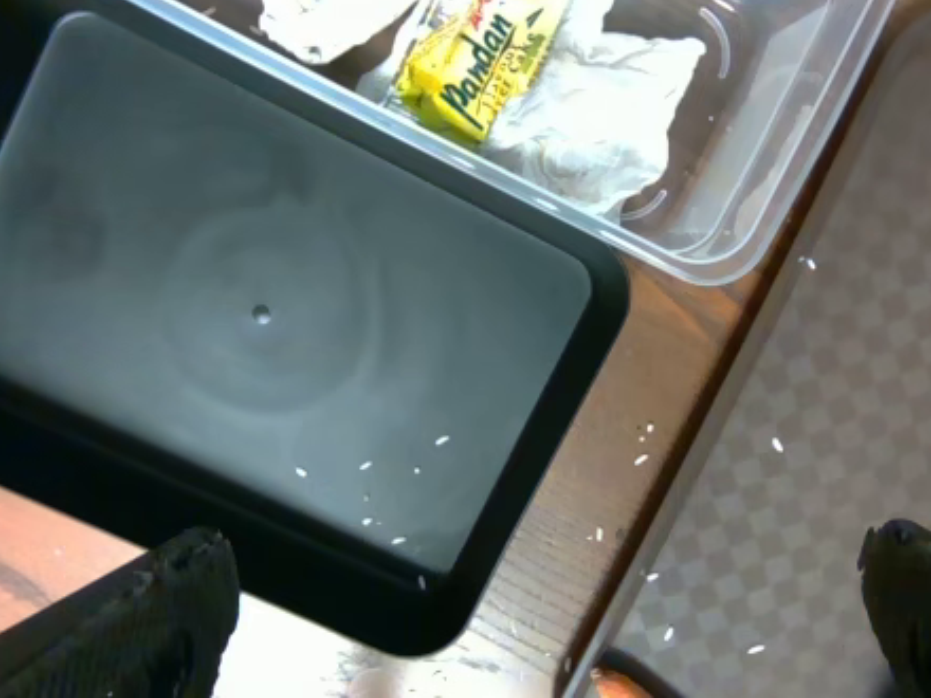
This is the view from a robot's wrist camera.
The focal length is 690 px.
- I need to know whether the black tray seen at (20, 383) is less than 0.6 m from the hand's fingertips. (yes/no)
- Yes.
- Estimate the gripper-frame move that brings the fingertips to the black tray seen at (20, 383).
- Left by 0.227 m, down by 0.083 m and forward by 0.181 m.
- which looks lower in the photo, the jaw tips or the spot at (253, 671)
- The spot at (253, 671).
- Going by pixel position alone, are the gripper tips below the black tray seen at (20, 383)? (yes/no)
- Yes.
